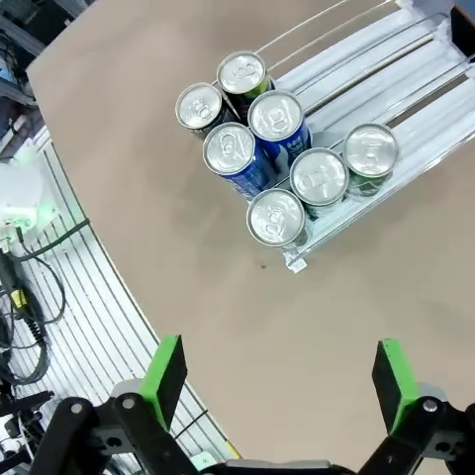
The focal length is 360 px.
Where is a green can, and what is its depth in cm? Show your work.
Position in the image: (371, 147)
Edge pixels: (344, 160), (397, 160)
Size in the image = 397 − 344 = 53 px
Actual size ≈ 4.7 cm
Depth = focal length × actual size / size in the image = 360 × 4.7 / 53 = 31.9 cm
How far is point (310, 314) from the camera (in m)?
0.448
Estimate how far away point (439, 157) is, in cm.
42.1
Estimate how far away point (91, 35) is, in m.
0.526
